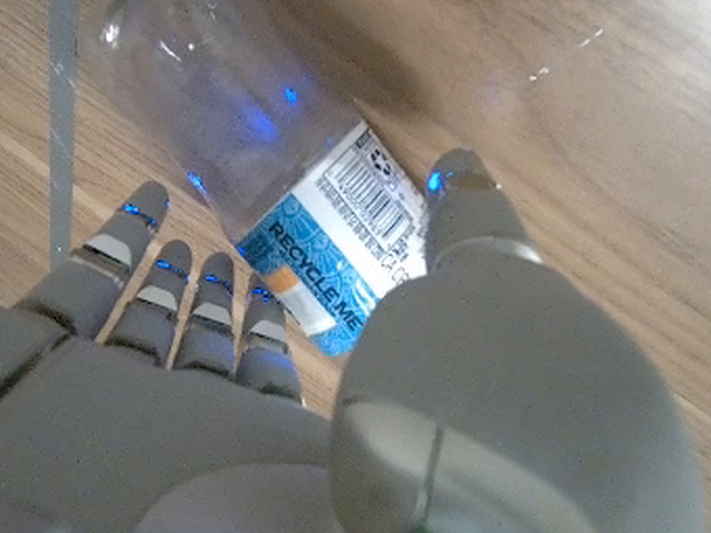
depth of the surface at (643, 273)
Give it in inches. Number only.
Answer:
7.2
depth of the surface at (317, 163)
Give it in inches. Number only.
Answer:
5.7
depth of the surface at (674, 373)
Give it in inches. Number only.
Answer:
7.9
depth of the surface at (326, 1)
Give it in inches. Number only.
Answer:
6.6
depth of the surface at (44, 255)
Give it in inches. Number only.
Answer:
12.1
